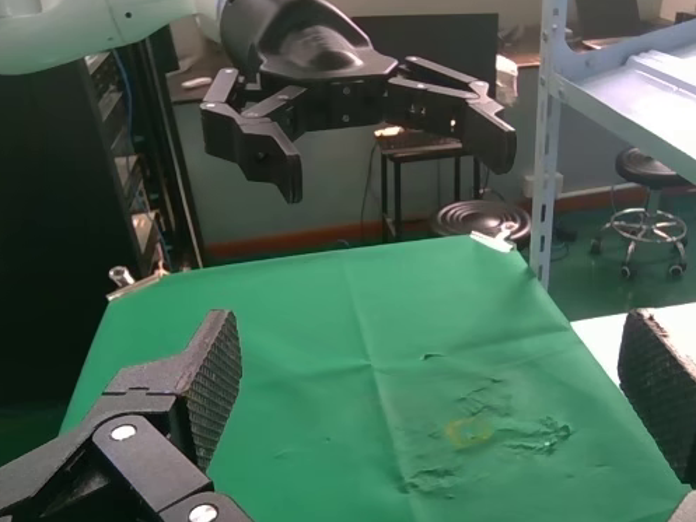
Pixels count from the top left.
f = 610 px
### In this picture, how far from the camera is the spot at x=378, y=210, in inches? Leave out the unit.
117.9

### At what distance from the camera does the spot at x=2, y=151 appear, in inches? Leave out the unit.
69.1

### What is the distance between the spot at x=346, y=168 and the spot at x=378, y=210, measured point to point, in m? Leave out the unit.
0.273

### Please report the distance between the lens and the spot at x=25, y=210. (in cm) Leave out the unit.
183.5

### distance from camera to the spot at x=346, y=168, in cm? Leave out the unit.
286.5

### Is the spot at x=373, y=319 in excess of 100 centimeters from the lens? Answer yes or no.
no

